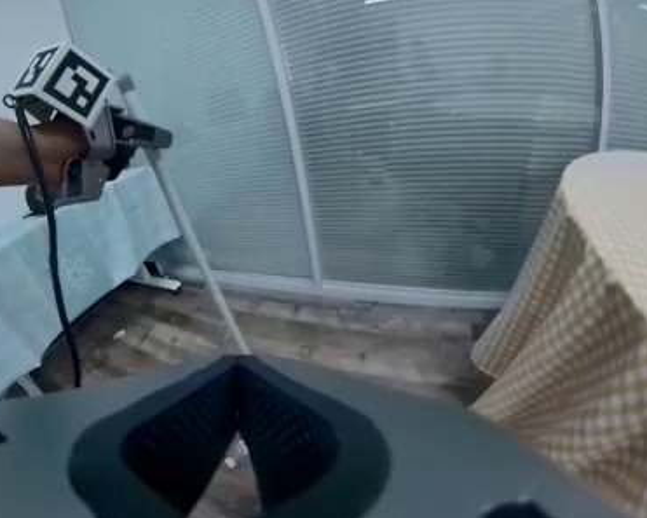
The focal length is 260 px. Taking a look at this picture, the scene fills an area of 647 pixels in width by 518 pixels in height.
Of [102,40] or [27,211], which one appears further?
[27,211]

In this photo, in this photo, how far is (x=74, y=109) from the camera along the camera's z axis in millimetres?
142

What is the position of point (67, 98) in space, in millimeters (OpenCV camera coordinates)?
(-219, -142, 133)

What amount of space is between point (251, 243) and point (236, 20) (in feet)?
3.182

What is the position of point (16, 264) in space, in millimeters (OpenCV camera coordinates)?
(-1014, 60, 507)

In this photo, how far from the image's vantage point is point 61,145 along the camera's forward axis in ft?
0.496

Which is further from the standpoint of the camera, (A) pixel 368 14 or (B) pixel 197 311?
(B) pixel 197 311

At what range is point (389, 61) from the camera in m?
0.704

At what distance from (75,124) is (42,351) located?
1.046 meters

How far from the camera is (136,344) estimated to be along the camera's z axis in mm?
1081

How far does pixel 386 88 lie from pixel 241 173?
0.649 metres

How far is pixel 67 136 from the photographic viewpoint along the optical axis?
0.153 metres

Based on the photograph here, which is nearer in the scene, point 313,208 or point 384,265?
point 313,208

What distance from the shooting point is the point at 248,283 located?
1.415 m

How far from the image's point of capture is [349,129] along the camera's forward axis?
33.84 inches

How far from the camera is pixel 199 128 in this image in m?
0.932

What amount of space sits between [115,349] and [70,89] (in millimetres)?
1373

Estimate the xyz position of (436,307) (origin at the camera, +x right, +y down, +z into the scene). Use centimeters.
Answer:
(51.6, 22.3, 122.5)

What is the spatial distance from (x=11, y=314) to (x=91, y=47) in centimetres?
130.7

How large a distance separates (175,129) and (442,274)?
1329 mm

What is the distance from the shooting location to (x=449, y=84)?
2.349 feet
